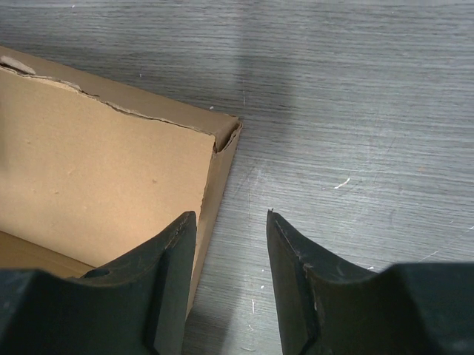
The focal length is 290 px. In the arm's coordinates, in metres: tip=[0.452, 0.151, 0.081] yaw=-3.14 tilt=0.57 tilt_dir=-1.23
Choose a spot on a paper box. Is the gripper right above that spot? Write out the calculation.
Paper box: pixel (106, 159)
Where the gripper would land: (248, 176)
Gap right in the image ≈ -0.114 m
Gap up in the image ≈ 0.006 m
Image right, in the arm's axes = (cos(yaw), sin(yaw)) = (cos(-3.14), sin(-3.14)) = (-1.000, -0.002)
Image up, in the arm's axes = (-sin(yaw), cos(yaw)) = (0.002, -1.000)
Move = gap right × image right + gap up × image up = -0.114 × (-1.000, -0.002) + 0.006 × (0.002, -1.000) = (0.114, -0.006) m
Goal = tip + move = (0.452, 0.151) + (0.114, -0.006) = (0.566, 0.145) m
Distance to move = √(0.114² + (-0.006)²) = 0.114 m
Lined up (within 0.02 m)? 0.114 ≥ 0.02, so no
